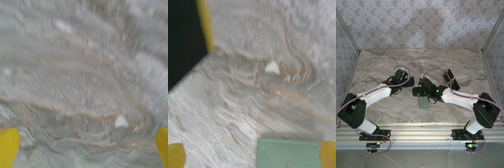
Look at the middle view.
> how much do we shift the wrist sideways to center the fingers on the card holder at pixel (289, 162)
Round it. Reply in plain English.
Taken left-right from the claw, the card holder at pixel (289, 162) is located 5 centimeters right.
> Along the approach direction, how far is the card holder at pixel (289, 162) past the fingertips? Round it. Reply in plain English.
Along the gripper's pointing direction, the card holder at pixel (289, 162) lies ahead of the fingertips by 6 centimeters.
